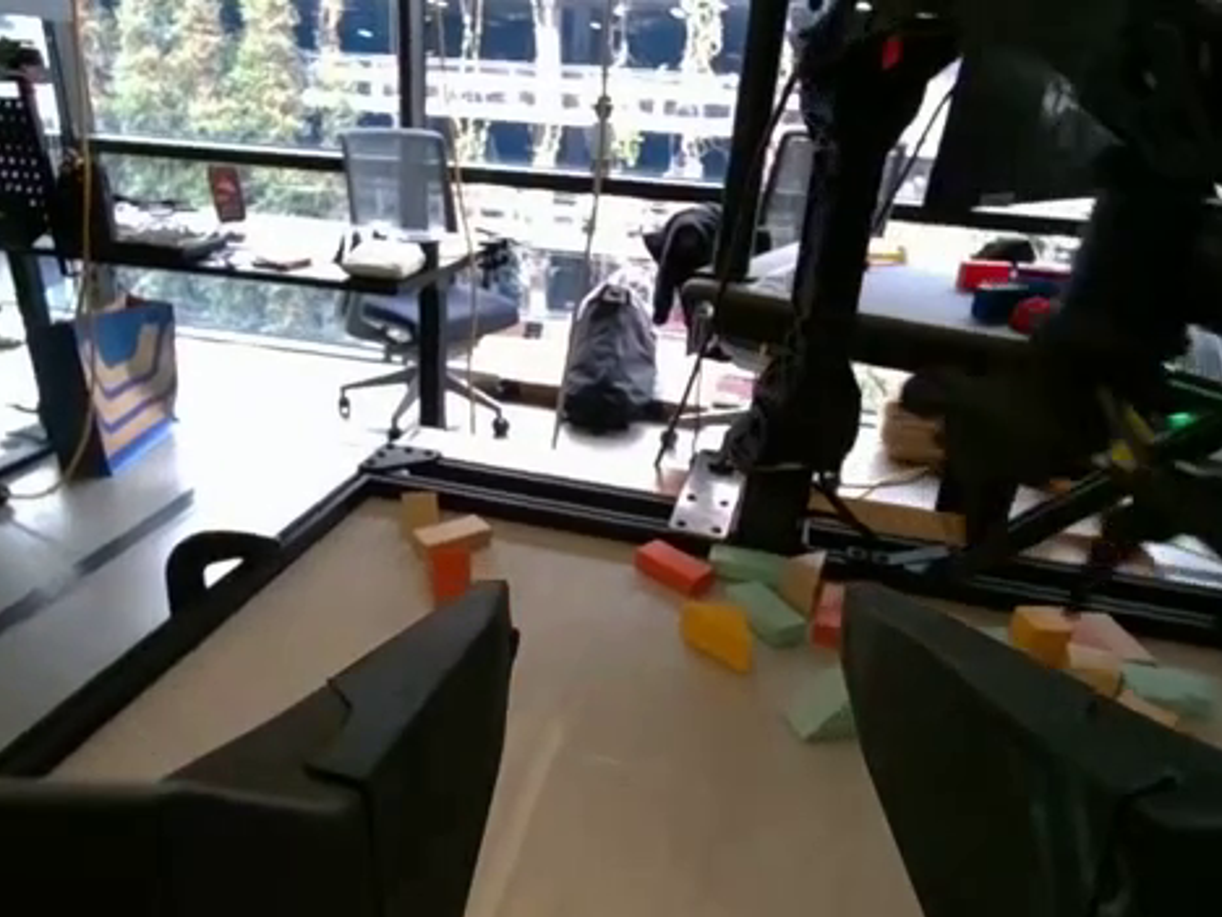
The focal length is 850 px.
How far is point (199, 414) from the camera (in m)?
3.329
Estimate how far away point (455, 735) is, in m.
0.079
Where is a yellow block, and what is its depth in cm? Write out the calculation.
Pixel: (716, 636)
Edge pixels: (682, 633), (752, 641)
Apparent span = √((752 - 682)² + (641 - 633)²) = 70 px
True span ≈ 5.1 cm
Depth = focal length × true span / apparent span = 850 × 5.1 / 70 = 61.9 cm
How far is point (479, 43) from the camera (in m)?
3.173
